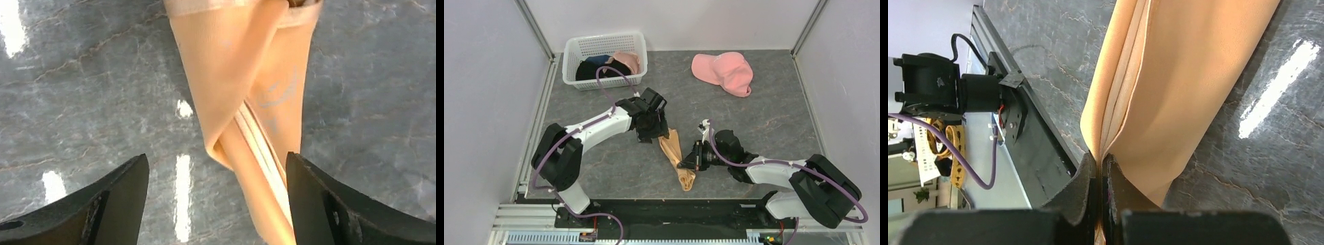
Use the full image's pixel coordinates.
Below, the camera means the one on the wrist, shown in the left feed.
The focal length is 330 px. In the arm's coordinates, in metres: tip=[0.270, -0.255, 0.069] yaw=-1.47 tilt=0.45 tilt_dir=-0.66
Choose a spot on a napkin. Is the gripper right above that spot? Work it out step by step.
Napkin: pixel (240, 61)
Where the gripper would land: (204, 139)
Error right in the image ≈ 0.019 m
Error up in the image ≈ 0.037 m
Image right, in the arm's axes = (cos(yaw), sin(yaw)) = (cos(-1.47), sin(-1.47)) = (0.101, -0.995)
Image up, in the arm's axes = (-sin(yaw), cos(yaw)) = (0.995, 0.101)
Move = error right × image right + error up × image up = 0.019 × (0.101, -0.995) + 0.037 × (0.995, 0.101) = (0.039, -0.015) m
Target = tip + move = (0.270, -0.255) + (0.039, -0.015) = (0.309, -0.270) m
Length of the move = √(0.039² + (-0.015)²) = 0.042 m
Lined up (within 0.02 m)? 0.042 ≥ 0.02, so no
